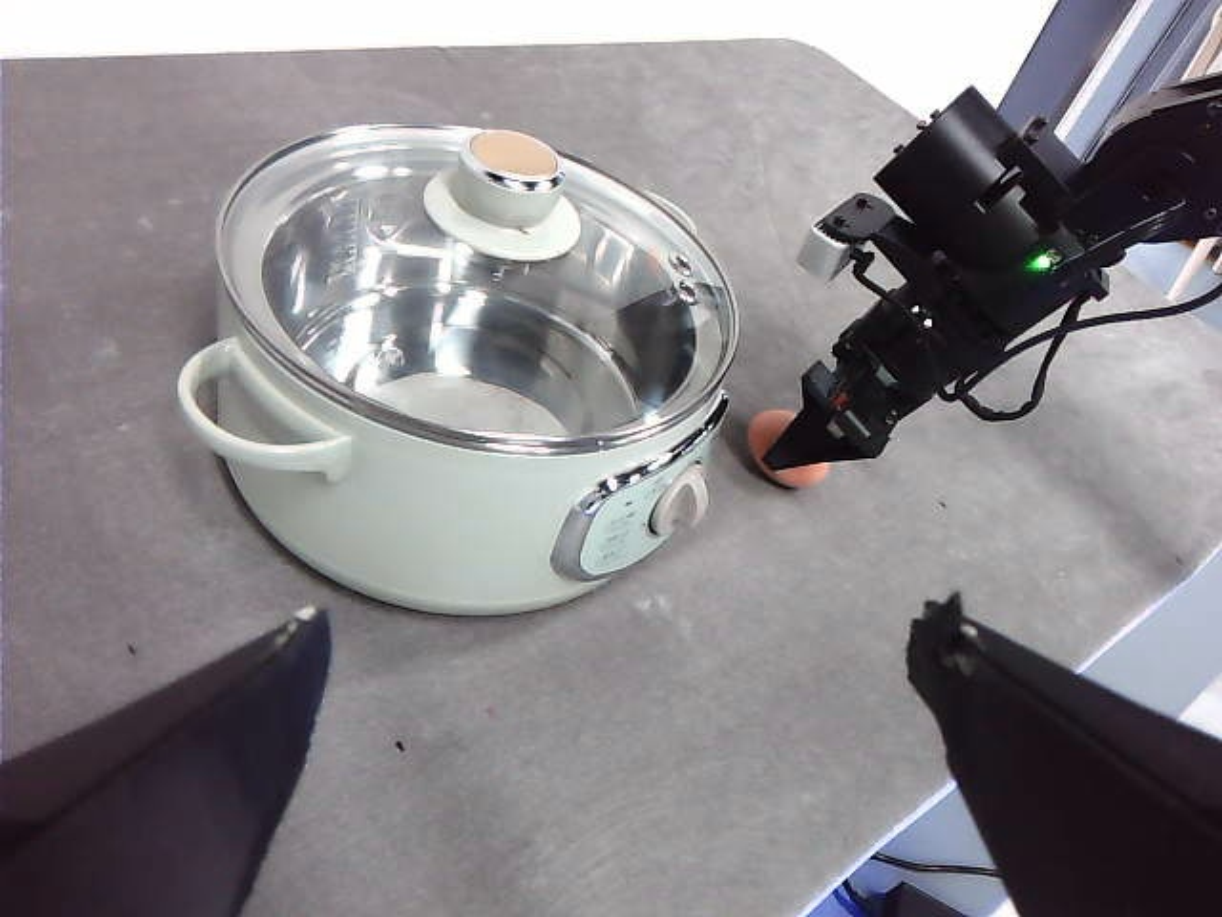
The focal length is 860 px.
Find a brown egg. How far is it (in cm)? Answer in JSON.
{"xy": [766, 428], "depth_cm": 56.4}
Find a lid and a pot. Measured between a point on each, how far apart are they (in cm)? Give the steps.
Lid: at (478, 291), depth ≈ 51.2 cm
Pot: at (468, 362), depth ≈ 53.7 cm
Gap in the image plane ≈ 4.0 cm
Depth gap = 53.7 − 51.2 = 2.5 cm
Straight-line distance = √(gap in the image plane² + depth gap²) = √(4.0² + 2.5²) = 4.7 cm
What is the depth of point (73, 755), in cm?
8.7
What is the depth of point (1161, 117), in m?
0.365
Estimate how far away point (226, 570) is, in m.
0.421
